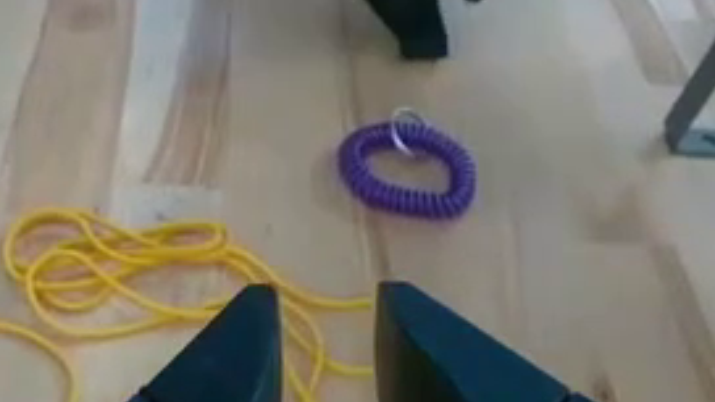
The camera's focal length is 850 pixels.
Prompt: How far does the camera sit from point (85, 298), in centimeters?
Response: approximately 28 cm

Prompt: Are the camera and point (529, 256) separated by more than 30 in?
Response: no

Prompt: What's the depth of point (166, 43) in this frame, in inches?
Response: approximately 15 in

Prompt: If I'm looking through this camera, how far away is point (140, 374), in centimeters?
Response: approximately 27 cm

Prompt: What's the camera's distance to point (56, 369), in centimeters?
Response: approximately 26 cm

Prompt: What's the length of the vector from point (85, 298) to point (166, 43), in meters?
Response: approximately 0.14 m

